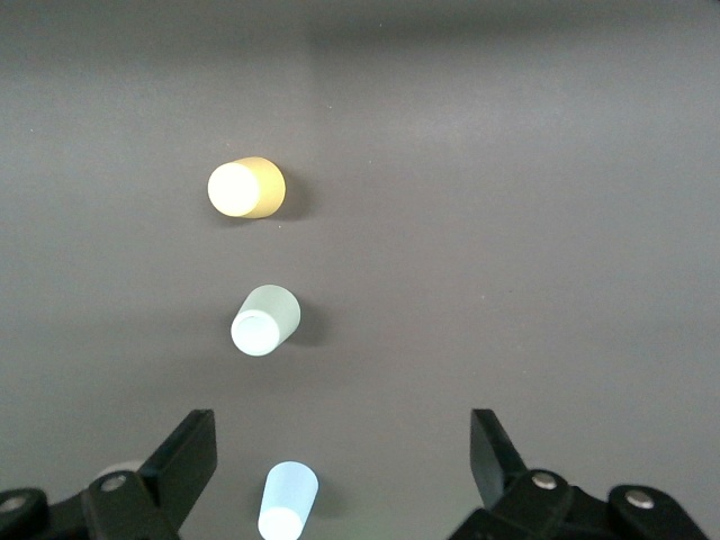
### For this photo, is the surface at (588, 28) or the surface at (153, 413) closer to the camera?
The surface at (588, 28)

### Find the real distance, not the image one, between the surface at (8, 345) and the surface at (153, 413).
Around 218 millimetres

### The surface at (98, 354) is how far from the surface at (588, 28)?
Around 749 millimetres

### Give me the range from the camera to the surface at (655, 318).
Around 570 millimetres

### what's the real distance the surface at (655, 318) to the surface at (306, 440)
Around 502 millimetres

### What's the range from the camera to the surface at (556, 477)?
Around 103 millimetres

